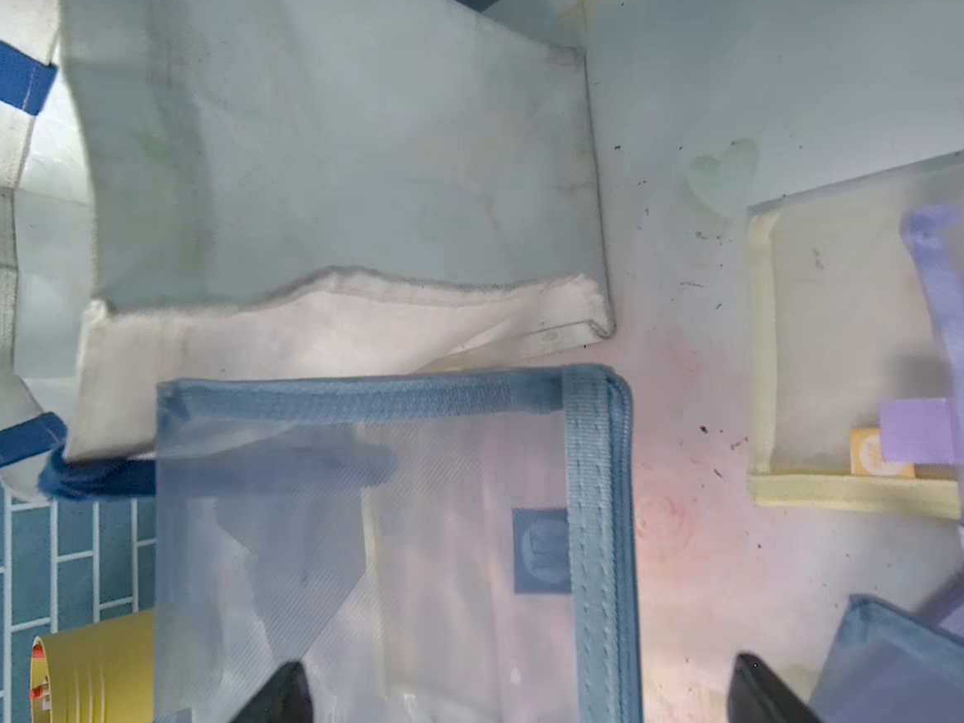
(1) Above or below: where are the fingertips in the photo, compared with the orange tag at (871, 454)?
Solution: below
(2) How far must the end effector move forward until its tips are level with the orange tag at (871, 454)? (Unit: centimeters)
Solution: 12.0
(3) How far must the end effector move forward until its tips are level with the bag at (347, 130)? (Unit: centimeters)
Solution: 15.9
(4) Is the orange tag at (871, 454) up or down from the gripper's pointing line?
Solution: down
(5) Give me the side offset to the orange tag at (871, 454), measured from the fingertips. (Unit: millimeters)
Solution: right: 143
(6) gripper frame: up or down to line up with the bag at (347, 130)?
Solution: up
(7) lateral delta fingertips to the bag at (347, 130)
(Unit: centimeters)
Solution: left: 6.0
